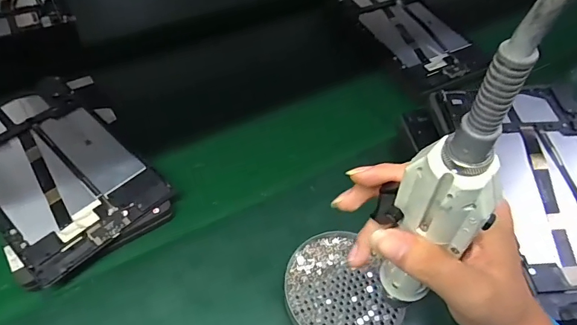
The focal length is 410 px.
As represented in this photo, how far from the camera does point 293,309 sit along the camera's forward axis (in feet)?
1.263

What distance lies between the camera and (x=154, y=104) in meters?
0.930

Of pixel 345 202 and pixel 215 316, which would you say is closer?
pixel 345 202

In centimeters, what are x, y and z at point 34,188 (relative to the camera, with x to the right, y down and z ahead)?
(-26.7, 2.8, 42.9)

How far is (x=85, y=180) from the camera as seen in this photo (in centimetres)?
43.6

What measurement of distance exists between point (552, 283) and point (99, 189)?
421mm

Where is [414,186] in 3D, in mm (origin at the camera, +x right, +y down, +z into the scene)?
(63, 12, 207)

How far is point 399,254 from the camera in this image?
21.6 cm

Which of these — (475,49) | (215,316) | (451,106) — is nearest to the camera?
(215,316)

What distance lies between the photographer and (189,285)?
402 mm

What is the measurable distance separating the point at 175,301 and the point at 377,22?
51.1 cm

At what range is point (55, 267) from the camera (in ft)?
1.252

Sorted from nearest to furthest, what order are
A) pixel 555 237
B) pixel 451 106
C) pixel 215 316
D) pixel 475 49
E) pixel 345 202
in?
pixel 345 202 → pixel 555 237 → pixel 215 316 → pixel 451 106 → pixel 475 49

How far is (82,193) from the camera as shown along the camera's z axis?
16.85 inches

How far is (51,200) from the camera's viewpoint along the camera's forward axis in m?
0.422

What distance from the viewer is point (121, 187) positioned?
0.435 m

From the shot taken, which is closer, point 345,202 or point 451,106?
point 345,202

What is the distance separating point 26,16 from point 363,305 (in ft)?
1.956

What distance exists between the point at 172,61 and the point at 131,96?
122 millimetres

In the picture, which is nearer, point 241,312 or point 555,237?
point 555,237

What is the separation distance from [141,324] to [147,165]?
0.167m

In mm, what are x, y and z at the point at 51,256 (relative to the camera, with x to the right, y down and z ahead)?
(-225, 89, 387)
